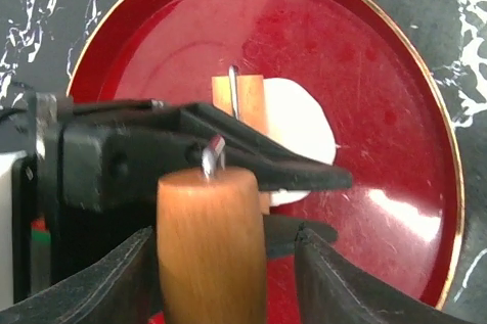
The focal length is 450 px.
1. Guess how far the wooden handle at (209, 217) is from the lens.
approximately 11 cm
